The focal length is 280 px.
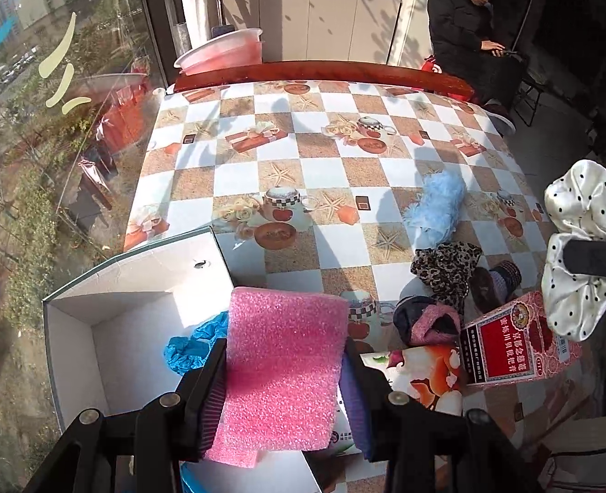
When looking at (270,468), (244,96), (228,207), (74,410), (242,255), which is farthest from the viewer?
(244,96)

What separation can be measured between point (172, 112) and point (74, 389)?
50.7 centimetres

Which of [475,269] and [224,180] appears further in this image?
[224,180]

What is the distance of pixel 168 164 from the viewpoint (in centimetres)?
40.9

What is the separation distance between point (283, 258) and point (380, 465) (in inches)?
10.76

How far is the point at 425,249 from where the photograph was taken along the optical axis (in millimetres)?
353

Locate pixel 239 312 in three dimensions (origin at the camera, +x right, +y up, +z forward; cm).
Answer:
(-2.3, -2.4, 10.0)

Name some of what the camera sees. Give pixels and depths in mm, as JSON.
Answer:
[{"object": "white box", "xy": [74, 338], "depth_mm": 227}, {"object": "pink foam sponge", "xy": [285, 366], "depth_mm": 101}, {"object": "checkered table", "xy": [336, 177], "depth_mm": 416}]

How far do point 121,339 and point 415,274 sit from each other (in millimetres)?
372

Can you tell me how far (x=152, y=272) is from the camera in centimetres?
26.5

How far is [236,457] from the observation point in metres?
0.210

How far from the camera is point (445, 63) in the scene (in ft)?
4.049

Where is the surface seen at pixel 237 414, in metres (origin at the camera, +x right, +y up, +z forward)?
(-0.025, -0.066, 0.095)

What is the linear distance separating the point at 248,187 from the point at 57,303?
295mm

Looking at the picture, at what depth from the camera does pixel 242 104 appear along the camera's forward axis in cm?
49.1

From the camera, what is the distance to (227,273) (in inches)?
9.26

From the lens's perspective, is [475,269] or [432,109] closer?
[475,269]

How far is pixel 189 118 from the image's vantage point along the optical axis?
469 mm
